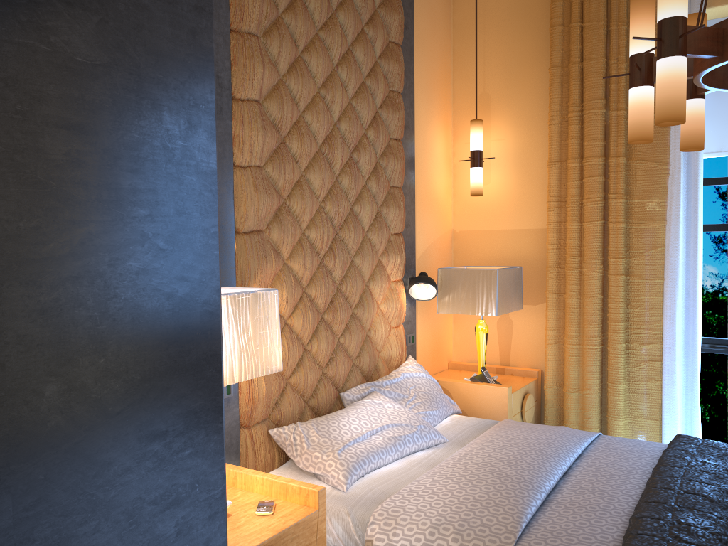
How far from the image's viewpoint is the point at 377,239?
12.3 feet

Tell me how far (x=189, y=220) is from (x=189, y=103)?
190mm

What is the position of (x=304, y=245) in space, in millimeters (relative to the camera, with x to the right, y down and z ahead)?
(-297, -203, 3152)

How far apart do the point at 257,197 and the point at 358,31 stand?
1325 mm

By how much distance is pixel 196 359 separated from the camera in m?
1.05

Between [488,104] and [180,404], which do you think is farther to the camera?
[488,104]

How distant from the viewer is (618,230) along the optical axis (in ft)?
13.1

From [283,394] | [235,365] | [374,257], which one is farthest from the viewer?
[374,257]

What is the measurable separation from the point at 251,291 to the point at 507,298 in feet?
7.73

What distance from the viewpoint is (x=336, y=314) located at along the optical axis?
338 cm

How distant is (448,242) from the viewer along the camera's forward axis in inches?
188

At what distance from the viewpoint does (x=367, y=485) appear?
9.04ft

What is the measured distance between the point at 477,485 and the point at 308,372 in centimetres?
104

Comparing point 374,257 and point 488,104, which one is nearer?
point 374,257

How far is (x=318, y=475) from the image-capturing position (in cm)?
282

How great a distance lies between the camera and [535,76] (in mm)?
4420

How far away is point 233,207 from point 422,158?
1965mm

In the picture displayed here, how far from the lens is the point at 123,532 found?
0.93 m

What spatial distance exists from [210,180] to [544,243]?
12.2ft

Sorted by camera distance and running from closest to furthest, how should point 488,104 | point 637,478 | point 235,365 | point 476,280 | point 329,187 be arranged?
1. point 235,365
2. point 637,478
3. point 329,187
4. point 476,280
5. point 488,104

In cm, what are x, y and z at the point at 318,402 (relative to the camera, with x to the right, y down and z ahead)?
(-23, 60, 328)

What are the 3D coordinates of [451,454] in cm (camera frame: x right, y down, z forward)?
(44, 84, 316)
